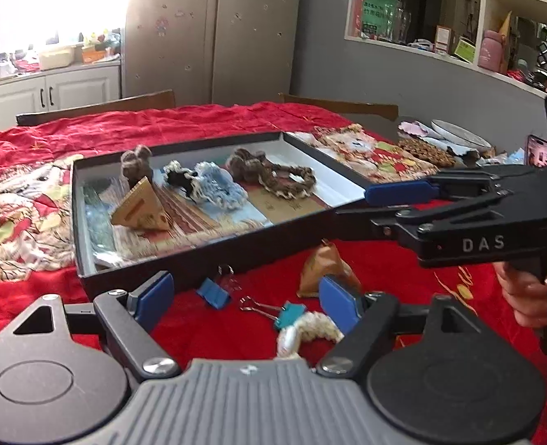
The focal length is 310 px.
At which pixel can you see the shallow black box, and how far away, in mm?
[212,254], 229 mm

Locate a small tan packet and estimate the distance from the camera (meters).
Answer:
[140, 209], 0.259 meters

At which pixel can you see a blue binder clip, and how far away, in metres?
[214, 293], 0.230 metres

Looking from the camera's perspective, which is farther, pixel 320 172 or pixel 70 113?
pixel 70 113

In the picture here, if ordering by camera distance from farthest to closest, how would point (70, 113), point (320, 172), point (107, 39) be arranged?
point (107, 39)
point (70, 113)
point (320, 172)

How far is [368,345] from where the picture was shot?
0.230ft

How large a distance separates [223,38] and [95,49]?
847 millimetres

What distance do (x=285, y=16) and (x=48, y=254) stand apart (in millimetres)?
1622

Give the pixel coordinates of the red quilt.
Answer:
[212,122]

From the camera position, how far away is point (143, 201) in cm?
25.7

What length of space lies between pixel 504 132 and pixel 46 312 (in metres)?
1.074

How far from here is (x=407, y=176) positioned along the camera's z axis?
486 mm

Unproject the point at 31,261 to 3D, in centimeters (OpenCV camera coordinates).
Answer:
(-22.3, 4.1, 21.7)

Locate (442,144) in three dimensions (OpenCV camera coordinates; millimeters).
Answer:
(449, -196, 702)

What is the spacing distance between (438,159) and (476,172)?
496mm

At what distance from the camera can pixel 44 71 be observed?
120.6 centimetres

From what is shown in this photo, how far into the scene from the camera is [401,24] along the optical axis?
3.547 ft

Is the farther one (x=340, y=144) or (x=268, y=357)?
(x=340, y=144)

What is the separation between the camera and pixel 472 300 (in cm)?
25.2

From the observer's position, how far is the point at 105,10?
1.453 metres

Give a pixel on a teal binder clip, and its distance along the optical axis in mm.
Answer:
(286, 312), 223 mm

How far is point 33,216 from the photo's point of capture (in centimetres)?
26.9
